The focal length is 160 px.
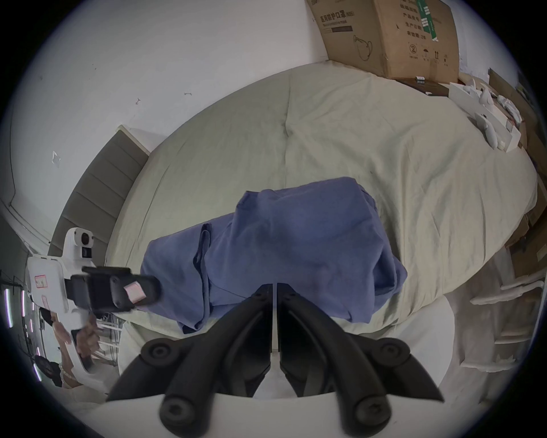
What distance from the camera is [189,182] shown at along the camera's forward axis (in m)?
0.388

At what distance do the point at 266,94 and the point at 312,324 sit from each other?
28.46 inches

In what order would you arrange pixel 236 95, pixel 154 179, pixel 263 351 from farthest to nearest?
pixel 236 95
pixel 154 179
pixel 263 351

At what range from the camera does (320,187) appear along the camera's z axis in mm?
177

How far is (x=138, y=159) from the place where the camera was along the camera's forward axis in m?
0.885

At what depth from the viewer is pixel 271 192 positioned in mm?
214

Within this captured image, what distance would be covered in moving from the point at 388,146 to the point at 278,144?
211 mm

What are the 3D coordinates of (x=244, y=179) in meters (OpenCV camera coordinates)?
(-0.056, -0.075, 0.298)

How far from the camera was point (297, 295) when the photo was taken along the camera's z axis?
88 millimetres

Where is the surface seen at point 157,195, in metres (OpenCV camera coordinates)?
(-0.394, -0.080, 0.455)

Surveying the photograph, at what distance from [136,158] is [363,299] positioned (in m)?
1.432

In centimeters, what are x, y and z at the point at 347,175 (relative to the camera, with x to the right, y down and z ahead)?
(10.9, -6.5, 21.7)

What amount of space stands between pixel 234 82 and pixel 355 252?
1.139m

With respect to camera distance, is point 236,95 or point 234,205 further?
point 236,95

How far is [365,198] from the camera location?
0.156 meters

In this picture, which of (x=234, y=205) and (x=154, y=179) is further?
(x=154, y=179)

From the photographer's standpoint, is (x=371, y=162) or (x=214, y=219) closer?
(x=371, y=162)

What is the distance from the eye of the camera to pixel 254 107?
482mm

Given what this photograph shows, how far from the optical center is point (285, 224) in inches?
6.95

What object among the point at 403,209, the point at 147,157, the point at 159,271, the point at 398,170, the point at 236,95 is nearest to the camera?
the point at 403,209

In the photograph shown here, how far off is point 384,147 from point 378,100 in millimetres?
208

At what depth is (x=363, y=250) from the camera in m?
0.115

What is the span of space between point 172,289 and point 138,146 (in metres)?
1.319
